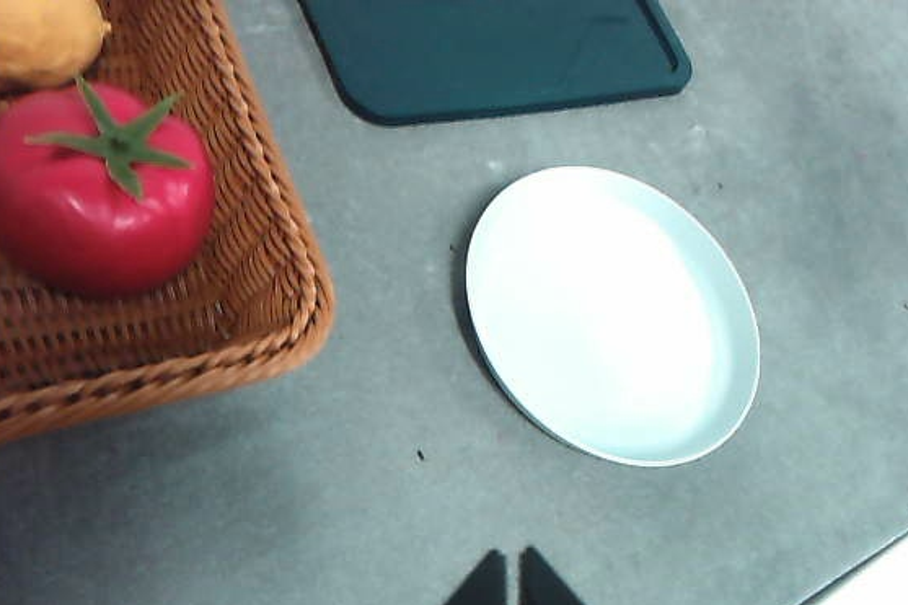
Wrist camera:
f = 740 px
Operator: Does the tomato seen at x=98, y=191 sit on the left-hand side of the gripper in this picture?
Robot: Yes
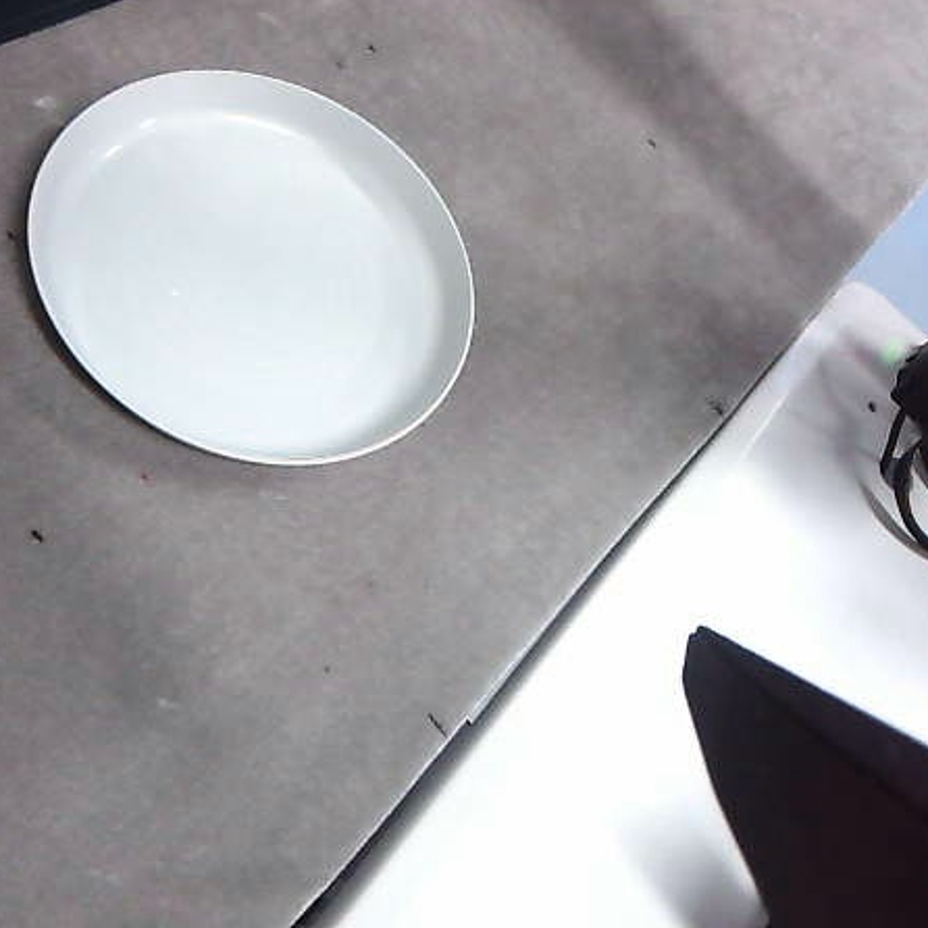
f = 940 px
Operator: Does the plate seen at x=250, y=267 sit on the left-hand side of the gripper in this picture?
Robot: Yes
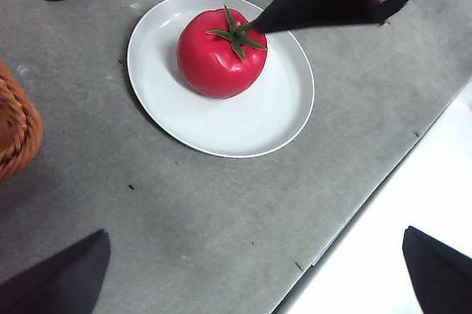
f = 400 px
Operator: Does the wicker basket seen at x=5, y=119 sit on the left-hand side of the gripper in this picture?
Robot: Yes
